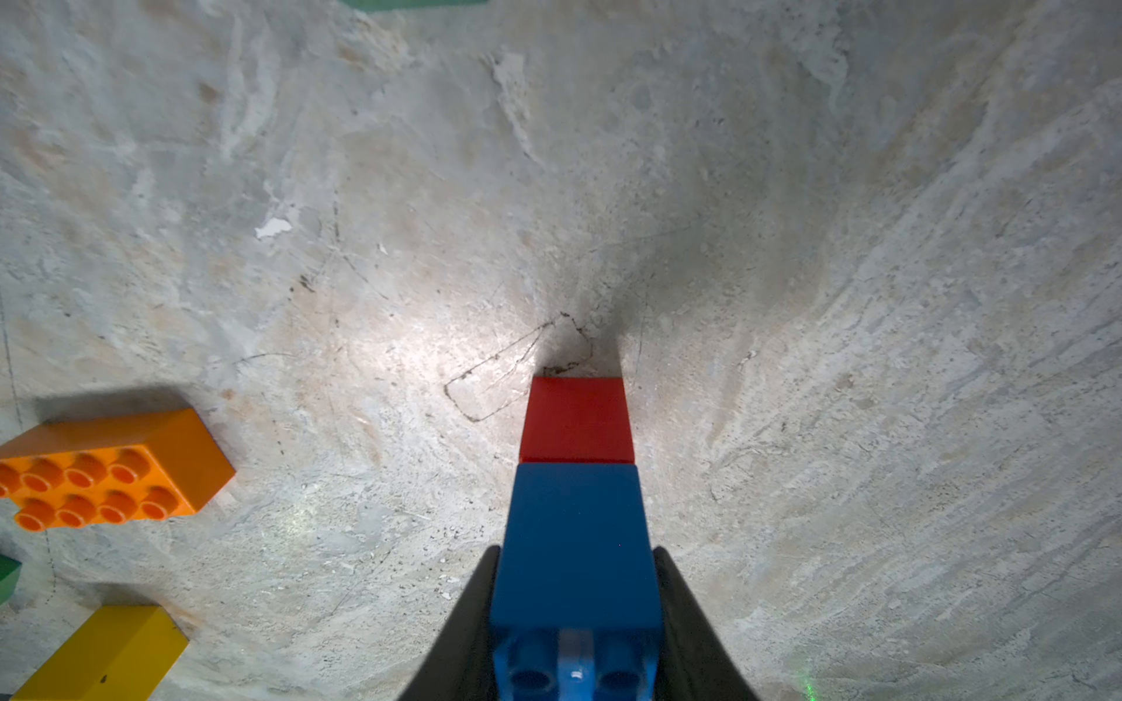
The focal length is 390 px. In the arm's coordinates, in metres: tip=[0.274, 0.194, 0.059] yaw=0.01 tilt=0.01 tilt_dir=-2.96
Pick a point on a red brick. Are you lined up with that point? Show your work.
Red brick: pixel (575, 419)
Spot straight below the gripper: (573, 571)
Offset right in the image ≈ 0.001 m
Offset up in the image ≈ 0.016 m
Image right, in the arm's axes = (cos(yaw), sin(yaw)) = (cos(0.01), sin(0.01)) = (1.000, 0.010)
Image up, in the arm's axes = (-sin(yaw), cos(yaw)) = (-0.010, 1.000)
Move = offset right × image right + offset up × image up = 0.001 × (1.000, 0.010) + 0.016 × (-0.010, 1.000) = (0.001, 0.016) m
Goal = tip + move = (0.274, 0.194) + (0.001, 0.016) = (0.275, 0.210) m
Length of the move = √(0.001² + 0.016²) = 0.016 m
Lined up (within 0.02 m)? 0.016 < 0.02, so yes
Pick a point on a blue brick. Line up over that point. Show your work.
Blue brick: pixel (574, 515)
Spot straight below the gripper: (573, 571)
Offset right in the image ≈ 0.000 m
Offset up in the image ≈ 0.016 m
Image right, in the arm's axes = (cos(yaw), sin(yaw)) = (cos(0.01), sin(0.01)) = (1.000, 0.010)
Image up, in the arm's axes = (-sin(yaw), cos(yaw)) = (-0.010, 1.000)
Move = offset right × image right + offset up × image up = 0.000 × (1.000, 0.010) + 0.016 × (-0.010, 1.000) = (0.000, 0.016) m
Goal = tip + move = (0.274, 0.194) + (0.000, 0.016) = (0.274, 0.210) m
Length of the move = √(0.000² + 0.016²) = 0.016 m
Lined up before the move (within 0.02 m)? 0.016 < 0.02, so yes
